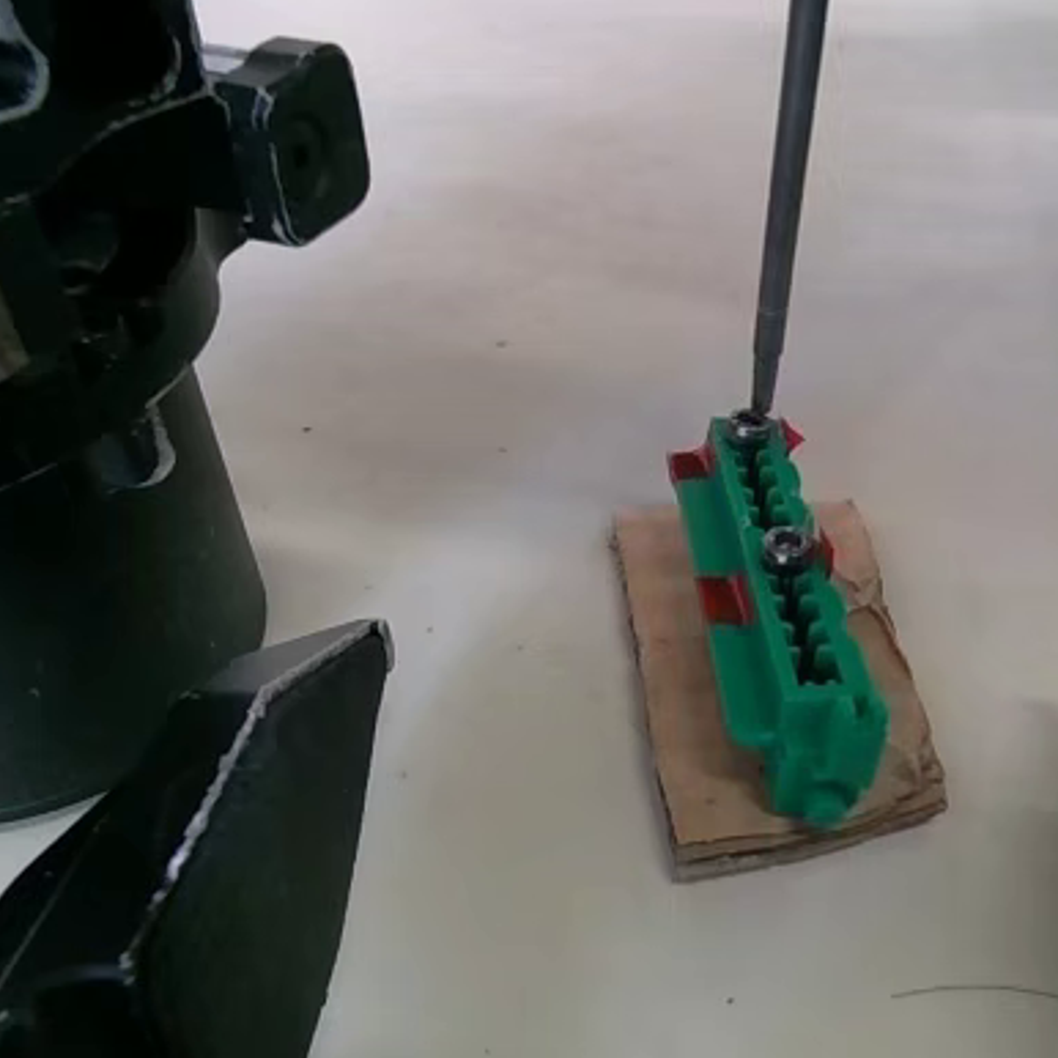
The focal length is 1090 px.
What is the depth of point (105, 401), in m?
0.079
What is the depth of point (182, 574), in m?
0.102
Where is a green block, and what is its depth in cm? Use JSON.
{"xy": [801, 703], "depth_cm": 9.3}
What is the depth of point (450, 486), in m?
0.140
